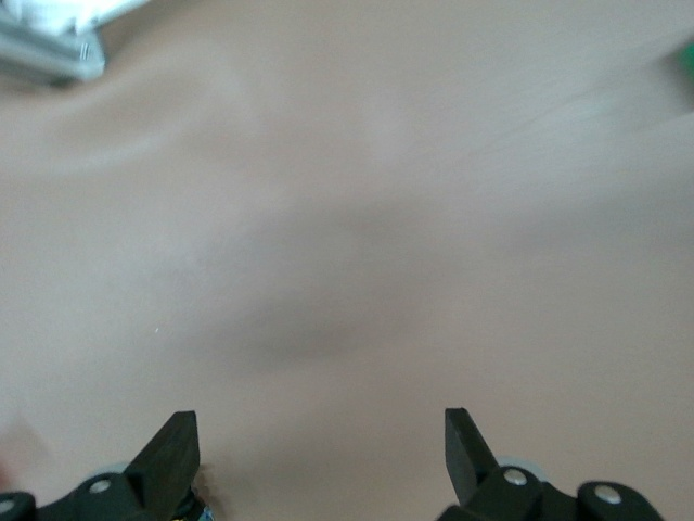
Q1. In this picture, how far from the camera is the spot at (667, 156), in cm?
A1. Maybe 33 centimetres.

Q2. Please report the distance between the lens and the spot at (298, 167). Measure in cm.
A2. I'd say 38 centimetres.

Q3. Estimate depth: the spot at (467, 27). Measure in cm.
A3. Approximately 34 centimetres.

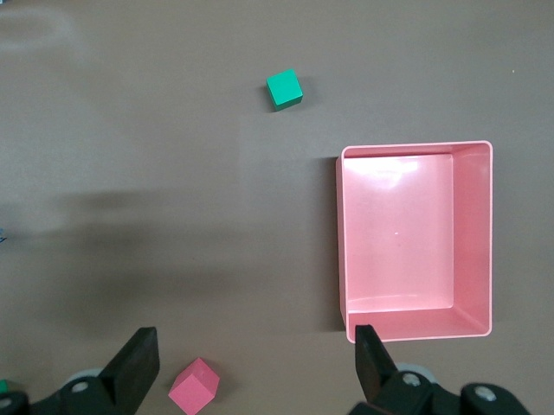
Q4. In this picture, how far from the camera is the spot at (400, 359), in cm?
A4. Maybe 65 centimetres.

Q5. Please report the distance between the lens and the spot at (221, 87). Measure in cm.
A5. I'd say 61 centimetres.

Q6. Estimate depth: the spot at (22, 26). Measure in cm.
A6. Approximately 60 centimetres.

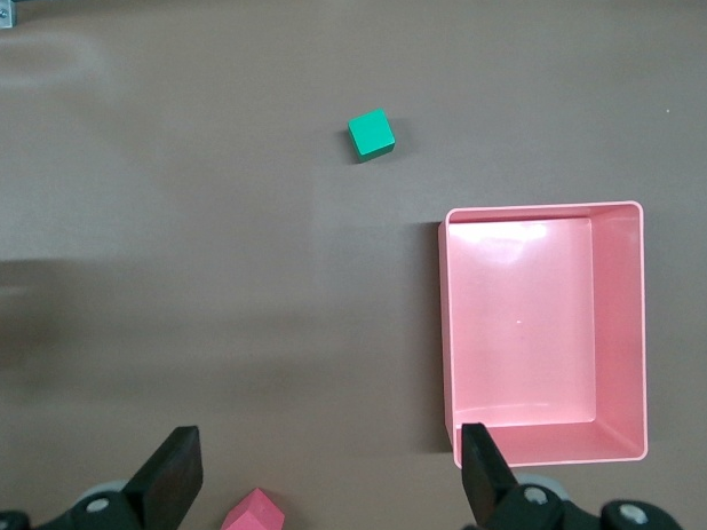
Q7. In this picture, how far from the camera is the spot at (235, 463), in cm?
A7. Maybe 64 centimetres.

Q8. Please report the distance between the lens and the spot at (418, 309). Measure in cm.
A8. I'd say 63 centimetres.

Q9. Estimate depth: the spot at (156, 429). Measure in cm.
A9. Approximately 64 centimetres.

